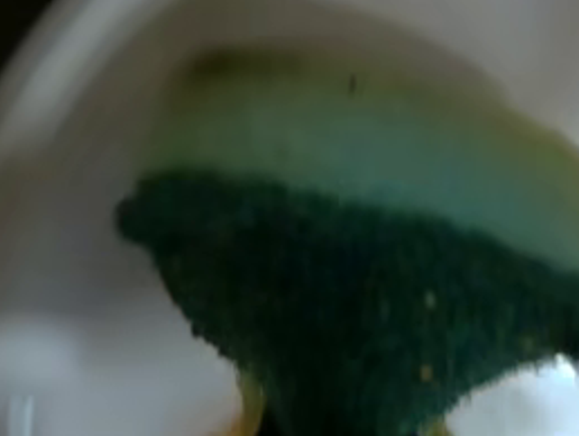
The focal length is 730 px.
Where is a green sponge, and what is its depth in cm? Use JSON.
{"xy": [380, 230], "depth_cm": 7.7}
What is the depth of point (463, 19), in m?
0.09
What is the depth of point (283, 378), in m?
0.07
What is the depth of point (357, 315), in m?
0.07
